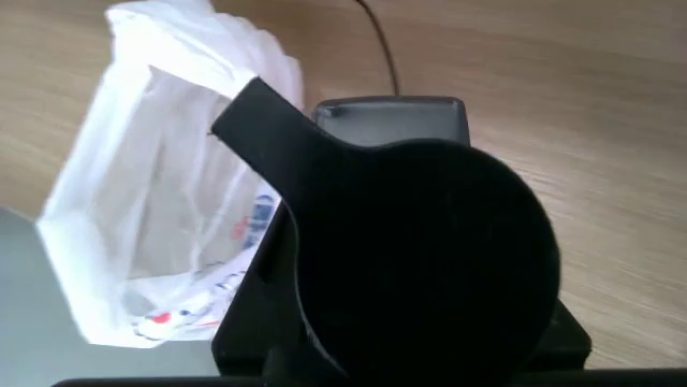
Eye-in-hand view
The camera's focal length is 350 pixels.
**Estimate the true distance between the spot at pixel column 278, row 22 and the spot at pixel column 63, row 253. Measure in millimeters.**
332

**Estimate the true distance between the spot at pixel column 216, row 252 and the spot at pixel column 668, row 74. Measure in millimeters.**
468

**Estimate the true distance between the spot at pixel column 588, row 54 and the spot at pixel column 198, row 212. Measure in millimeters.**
430

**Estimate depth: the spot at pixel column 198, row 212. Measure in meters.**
0.385

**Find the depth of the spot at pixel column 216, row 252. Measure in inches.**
14.6

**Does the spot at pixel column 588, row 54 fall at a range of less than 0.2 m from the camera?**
no

